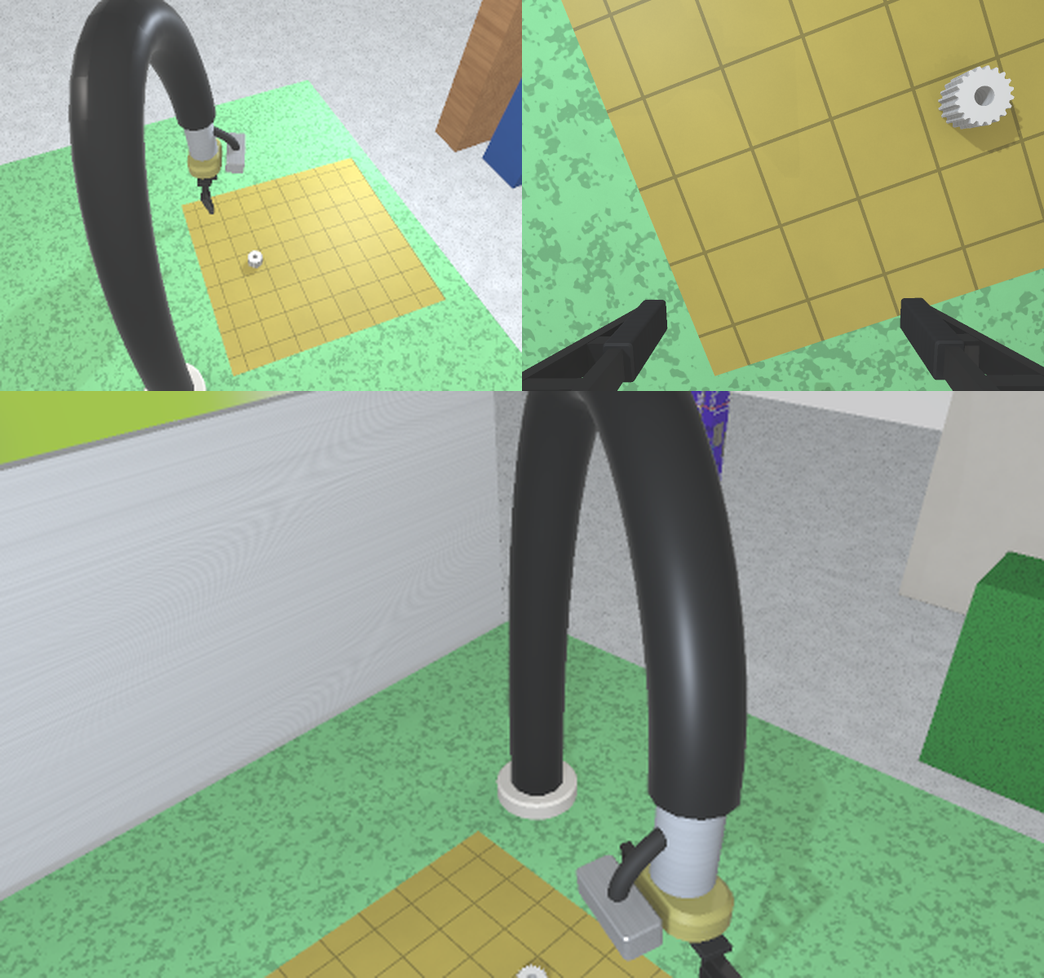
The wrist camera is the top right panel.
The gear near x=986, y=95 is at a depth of 6.2 inches.
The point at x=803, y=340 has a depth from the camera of 7.2 inches.
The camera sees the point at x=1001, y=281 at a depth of 7.0 inches.
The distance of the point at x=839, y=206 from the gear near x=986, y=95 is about 3.4 inches.
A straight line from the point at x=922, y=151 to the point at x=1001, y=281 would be 3.2 inches long.
